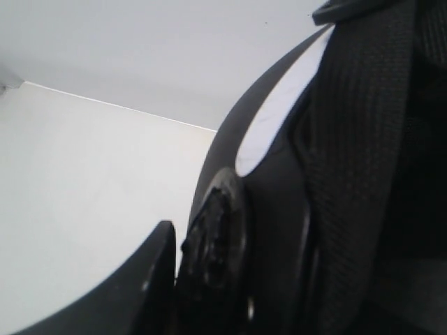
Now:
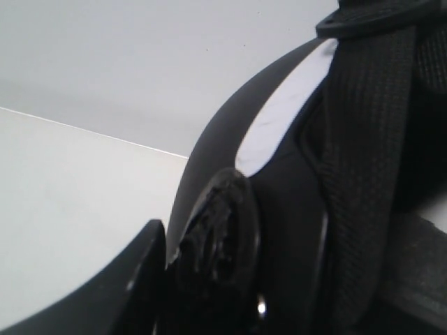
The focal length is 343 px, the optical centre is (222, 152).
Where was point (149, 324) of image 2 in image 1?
on the gripper
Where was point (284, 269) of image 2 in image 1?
on the gripper
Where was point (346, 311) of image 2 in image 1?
on the gripper
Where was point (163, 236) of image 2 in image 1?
on the gripper
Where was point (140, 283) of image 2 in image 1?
on the gripper
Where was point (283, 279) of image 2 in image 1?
on the gripper
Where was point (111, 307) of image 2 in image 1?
on the gripper
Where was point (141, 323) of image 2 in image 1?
on the gripper
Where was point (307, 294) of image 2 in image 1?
on the gripper
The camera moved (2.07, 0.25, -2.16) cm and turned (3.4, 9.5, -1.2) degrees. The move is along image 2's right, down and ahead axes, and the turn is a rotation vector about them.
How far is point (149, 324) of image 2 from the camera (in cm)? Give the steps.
Match in image 1: it moves with the camera, so can't triangulate
Depth: about 9.1 cm
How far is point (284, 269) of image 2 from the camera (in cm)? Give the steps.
Match in image 1: it moves with the camera, so can't triangulate
Depth: about 7.0 cm
